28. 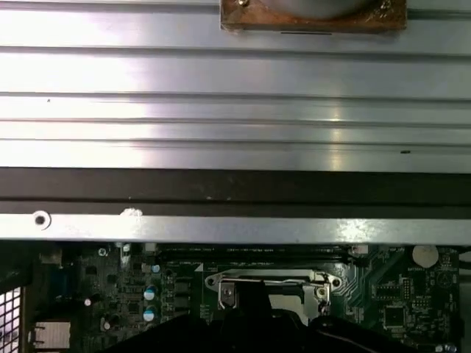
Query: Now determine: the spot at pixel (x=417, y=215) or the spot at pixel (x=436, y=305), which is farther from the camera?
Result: The spot at pixel (x=436, y=305).
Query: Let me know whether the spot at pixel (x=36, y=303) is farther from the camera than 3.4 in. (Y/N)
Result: Y.
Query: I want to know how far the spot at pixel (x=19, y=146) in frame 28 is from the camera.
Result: 9.6 in.
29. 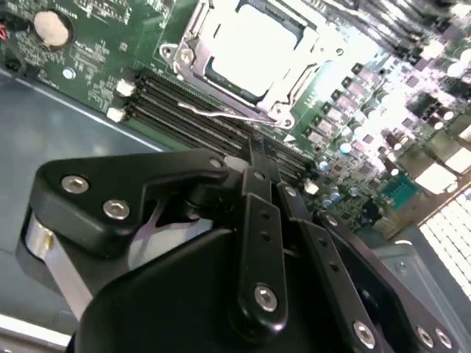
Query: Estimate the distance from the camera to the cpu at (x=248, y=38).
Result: 6.8 in.
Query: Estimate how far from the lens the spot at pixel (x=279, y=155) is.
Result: 8.8 in.
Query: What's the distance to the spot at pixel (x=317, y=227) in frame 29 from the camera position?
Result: 4.0 in.
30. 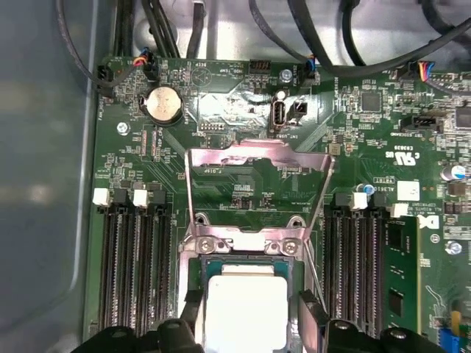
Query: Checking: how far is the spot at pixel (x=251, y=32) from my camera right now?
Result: 7.5 in.
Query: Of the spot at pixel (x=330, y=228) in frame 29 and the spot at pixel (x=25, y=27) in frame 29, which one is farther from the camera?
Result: The spot at pixel (x=25, y=27) in frame 29.
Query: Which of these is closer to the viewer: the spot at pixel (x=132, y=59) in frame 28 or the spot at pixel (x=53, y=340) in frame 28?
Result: The spot at pixel (x=53, y=340) in frame 28.
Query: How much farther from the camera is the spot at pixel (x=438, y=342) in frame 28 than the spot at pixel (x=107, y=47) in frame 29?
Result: 1.3 in.
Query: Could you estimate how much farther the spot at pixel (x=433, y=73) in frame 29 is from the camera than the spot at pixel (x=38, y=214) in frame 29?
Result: 4.6 in.
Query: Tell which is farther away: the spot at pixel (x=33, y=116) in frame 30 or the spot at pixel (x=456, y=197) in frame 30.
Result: The spot at pixel (x=456, y=197) in frame 30.
